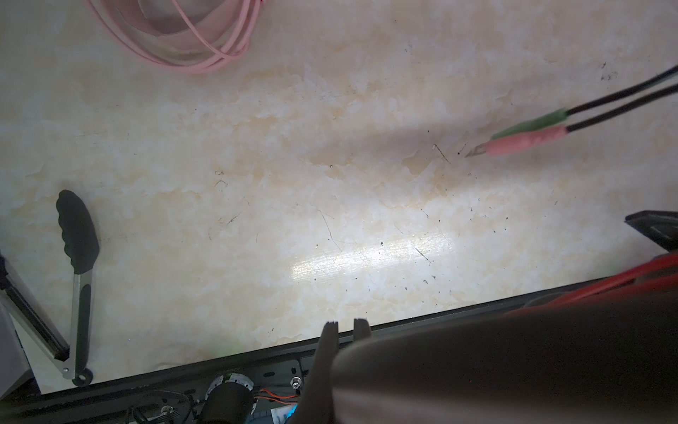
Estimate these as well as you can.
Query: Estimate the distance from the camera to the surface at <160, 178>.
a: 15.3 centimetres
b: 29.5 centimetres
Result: b
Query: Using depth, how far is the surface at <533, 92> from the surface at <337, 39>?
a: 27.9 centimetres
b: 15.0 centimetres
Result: a
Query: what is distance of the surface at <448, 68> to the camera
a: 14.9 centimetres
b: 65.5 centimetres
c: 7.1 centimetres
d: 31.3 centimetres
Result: d
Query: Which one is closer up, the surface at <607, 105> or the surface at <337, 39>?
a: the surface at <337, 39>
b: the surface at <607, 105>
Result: a
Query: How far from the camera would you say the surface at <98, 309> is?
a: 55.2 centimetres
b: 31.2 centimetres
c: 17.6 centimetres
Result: b
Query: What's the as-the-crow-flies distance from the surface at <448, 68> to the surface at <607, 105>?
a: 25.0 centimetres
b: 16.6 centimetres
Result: a
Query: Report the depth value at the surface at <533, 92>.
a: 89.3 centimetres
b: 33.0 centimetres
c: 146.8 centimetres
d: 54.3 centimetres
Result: b
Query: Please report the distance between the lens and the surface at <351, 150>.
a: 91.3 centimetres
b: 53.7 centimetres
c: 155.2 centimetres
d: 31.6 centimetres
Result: d
